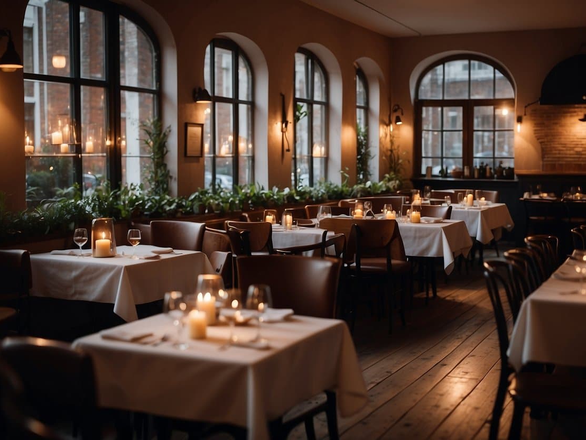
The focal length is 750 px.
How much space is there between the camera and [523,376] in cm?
335

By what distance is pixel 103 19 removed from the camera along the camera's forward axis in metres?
7.51

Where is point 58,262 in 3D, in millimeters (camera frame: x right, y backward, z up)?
(-1539, -4930, -280)

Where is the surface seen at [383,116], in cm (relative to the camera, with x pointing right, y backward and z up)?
(163, -1339, 186)

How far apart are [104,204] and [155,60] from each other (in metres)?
2.33

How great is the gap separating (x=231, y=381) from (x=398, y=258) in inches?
175

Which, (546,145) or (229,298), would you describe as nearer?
(229,298)

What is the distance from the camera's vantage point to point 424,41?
1332 centimetres

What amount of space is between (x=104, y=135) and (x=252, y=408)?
5.68 metres

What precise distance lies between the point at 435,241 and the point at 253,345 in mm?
4679

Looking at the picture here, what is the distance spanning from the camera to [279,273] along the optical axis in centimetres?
362

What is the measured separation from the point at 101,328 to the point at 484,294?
13.5ft

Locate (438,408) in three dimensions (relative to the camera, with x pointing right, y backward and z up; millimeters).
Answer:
(839, -4287, -1081)

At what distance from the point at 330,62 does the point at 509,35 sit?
134 inches

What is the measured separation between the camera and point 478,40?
13.0 meters

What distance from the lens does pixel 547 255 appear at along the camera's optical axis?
4808 mm

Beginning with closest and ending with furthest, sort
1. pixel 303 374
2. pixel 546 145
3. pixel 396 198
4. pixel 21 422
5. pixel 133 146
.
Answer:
pixel 21 422
pixel 303 374
pixel 133 146
pixel 396 198
pixel 546 145

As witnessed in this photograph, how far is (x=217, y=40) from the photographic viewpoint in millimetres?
9239

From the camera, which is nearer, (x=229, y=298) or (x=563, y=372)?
(x=229, y=298)

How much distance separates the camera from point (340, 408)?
2.88 meters

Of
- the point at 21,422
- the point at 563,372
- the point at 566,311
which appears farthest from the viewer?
the point at 563,372

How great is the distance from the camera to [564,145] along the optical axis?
12.7 metres
